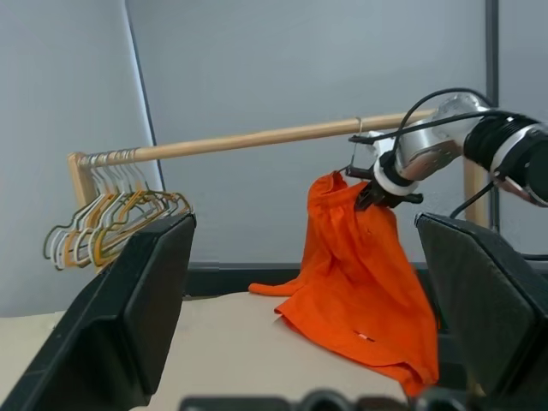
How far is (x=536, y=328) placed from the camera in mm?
60

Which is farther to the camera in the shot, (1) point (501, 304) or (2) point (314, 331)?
(2) point (314, 331)

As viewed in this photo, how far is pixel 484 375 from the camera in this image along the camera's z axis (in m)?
0.073

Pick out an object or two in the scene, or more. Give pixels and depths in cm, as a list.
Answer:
- wooden rail (258, 138): 64.1 cm

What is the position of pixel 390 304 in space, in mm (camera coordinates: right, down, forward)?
(186, 155, 525)

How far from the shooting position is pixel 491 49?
3.179 feet

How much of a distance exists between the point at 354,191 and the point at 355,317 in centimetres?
20.3

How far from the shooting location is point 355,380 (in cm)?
40.7

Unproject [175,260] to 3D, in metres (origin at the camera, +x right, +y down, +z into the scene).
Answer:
(-0.024, 0.014, 0.084)

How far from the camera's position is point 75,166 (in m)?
0.662

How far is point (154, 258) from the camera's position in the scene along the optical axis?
0.072 meters

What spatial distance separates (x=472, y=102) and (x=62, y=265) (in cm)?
65.5

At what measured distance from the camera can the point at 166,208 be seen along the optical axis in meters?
0.759

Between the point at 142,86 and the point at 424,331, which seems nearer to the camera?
the point at 424,331

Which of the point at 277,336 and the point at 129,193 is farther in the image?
the point at 129,193

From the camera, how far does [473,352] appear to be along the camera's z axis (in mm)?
78

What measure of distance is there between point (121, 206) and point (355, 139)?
1.501ft

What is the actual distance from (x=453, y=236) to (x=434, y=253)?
0.011 metres
